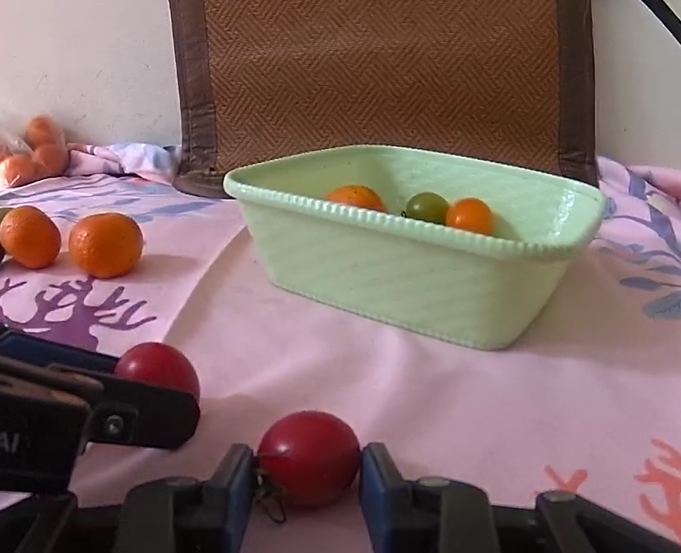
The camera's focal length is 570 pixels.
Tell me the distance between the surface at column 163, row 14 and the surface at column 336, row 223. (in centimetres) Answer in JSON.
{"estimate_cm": 40}

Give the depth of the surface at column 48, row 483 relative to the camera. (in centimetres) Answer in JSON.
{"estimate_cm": 9}

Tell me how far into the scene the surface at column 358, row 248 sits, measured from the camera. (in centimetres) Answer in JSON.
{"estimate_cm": 24}

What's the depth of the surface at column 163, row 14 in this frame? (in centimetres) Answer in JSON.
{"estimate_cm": 50}

